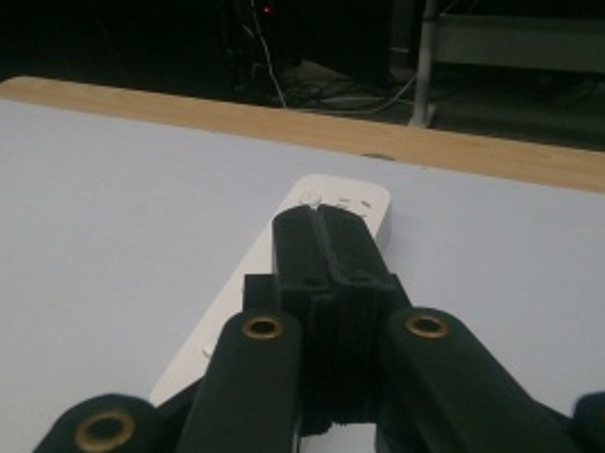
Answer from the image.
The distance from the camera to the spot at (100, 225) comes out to 14.5 inches.
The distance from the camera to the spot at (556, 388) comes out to 10.2 inches.
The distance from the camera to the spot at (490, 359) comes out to 2.6 inches.
